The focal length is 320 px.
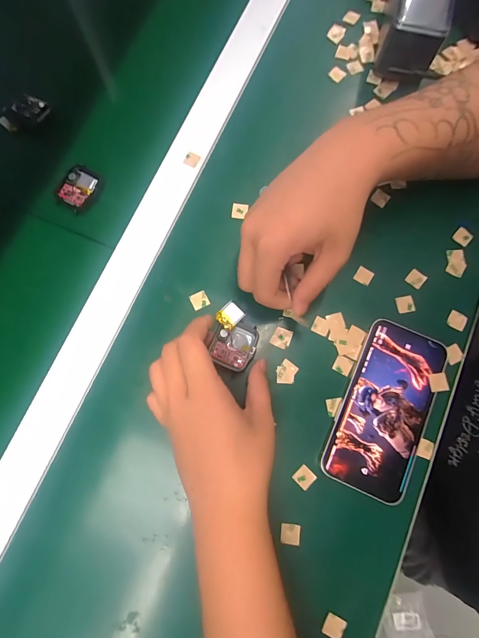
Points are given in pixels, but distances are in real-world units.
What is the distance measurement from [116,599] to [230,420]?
59.1 cm

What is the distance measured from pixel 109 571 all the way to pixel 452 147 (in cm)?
80.1

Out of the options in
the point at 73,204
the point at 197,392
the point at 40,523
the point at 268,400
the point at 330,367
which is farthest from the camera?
the point at 40,523

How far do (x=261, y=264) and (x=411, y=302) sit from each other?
0.162 meters

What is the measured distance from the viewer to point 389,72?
1.139 ft

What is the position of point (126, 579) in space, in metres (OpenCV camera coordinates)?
(-0.220, 0.507, 0.577)

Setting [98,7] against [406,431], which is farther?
[98,7]

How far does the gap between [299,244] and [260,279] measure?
37mm

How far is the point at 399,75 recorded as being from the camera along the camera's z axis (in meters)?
0.345

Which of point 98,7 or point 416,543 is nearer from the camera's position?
point 416,543

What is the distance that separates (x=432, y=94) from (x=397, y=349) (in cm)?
19.6

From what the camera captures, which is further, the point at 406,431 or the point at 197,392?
the point at 406,431

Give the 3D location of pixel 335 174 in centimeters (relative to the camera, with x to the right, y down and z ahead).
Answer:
(6.7, -10.0, 22.8)

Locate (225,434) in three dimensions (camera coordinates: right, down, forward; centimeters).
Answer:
(-0.9, 8.0, 21.3)

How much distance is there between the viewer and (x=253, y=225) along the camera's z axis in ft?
0.772

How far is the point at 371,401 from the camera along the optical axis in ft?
0.886

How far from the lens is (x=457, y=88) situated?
24.7 centimetres

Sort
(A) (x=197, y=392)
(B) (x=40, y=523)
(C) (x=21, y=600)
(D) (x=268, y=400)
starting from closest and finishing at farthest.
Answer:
(A) (x=197, y=392) < (D) (x=268, y=400) < (C) (x=21, y=600) < (B) (x=40, y=523)

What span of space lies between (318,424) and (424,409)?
9.2cm

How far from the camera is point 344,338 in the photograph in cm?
29.1

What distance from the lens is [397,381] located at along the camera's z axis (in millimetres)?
275

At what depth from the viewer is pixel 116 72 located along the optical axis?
30.60 inches

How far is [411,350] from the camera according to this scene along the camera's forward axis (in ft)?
0.927
